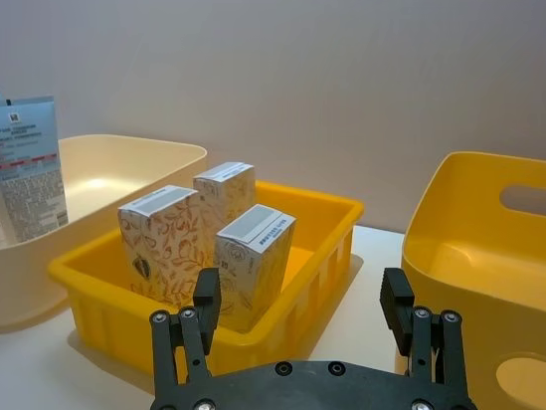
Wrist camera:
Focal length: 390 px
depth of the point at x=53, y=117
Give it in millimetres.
Approx. 361 mm.
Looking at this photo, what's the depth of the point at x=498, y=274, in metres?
Approx. 0.418 m.
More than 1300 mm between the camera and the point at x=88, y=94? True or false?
False.
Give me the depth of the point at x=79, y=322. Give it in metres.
Approx. 0.301 m.
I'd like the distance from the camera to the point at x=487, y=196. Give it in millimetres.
Approx. 427 mm.
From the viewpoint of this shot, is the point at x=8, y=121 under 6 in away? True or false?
False.
